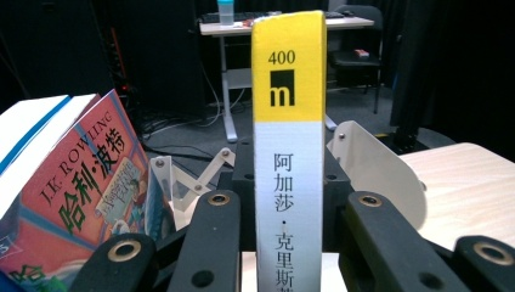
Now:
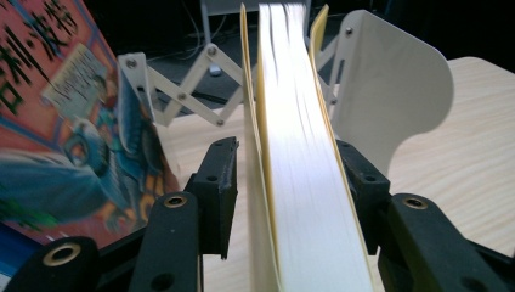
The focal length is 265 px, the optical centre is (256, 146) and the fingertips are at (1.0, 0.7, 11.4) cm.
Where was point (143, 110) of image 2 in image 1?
[165, 199]
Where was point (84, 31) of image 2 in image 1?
[128, 146]
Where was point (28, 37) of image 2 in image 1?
[93, 164]
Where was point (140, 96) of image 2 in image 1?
[163, 188]
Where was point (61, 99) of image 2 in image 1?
[107, 207]
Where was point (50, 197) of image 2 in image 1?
out of view
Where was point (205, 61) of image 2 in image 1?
[219, 161]
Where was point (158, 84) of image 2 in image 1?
[179, 178]
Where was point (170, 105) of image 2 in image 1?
[188, 194]
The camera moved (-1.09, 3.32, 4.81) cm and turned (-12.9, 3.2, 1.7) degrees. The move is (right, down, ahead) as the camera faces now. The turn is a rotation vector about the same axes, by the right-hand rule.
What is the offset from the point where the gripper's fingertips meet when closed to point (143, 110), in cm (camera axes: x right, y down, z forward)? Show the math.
Match in image 1: (165, 199)
Lens distortion: small
Without the rotation = (165, 199) rotated by (12.9, -3.2, -1.7) degrees = (151, 142)
Shift in y = 142 − 110 = 32 px
Pixels from centre = 142 − 146 = -4 px
Depth = (focal length × move down − pixels from centre × move ahead) ÷ shift = (265 × 3.32 − (-4) × 4.81) ÷ 32 = (879.8 − (-19.24)) ÷ 32 = 899.04 ÷ 32 = 28.1 cm
Right of the camera = (x − centre x) × depth ÷ focal length = (143 − 256) × 28.1 ÷ 265 = -12.0 cm
Down from the camera = (y − centre y) × depth ÷ focal length = (110 − 146) × 28.1 ÷ 265 = -3.8 cm
From the fingertips = (right, down, depth) − fingertips = (-12.0, -3.8, 28.1) − (1.0, 0.7, 11.4) = (-13.0, -4.5, 16.7) cm
Would closing now pinch that exact spot? no
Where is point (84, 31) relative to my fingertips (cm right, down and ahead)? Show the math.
Match in image 1: (128, 146)
Lens distortion: small
Without the rotation = (128, 146) rotated by (12.9, -3.2, -1.7) degrees = (105, 89)
Shift in y = 89 − 31 = 58 px
Pixels from centre = 89 − 146 = -57 px
Depth = (focal length × move down − pixels from centre × move ahead) ÷ shift = (265 × 3.32 − (-57) × 4.81) ÷ 58 = (879.8 − (-274.17)) ÷ 58 = 1153.97 ÷ 58 = 19.9 cm
Right of the camera ≈ -13.2 cm
Down from the camera ≈ -8.7 cm
From the fingertips = (right, down, depth) − fingertips = (-13.2, -8.7, 19.9) − (1.0, 0.7, 11.4) = (-14.2, -9.4, 8.5) cm
Would closing now pinch that exact spot? no
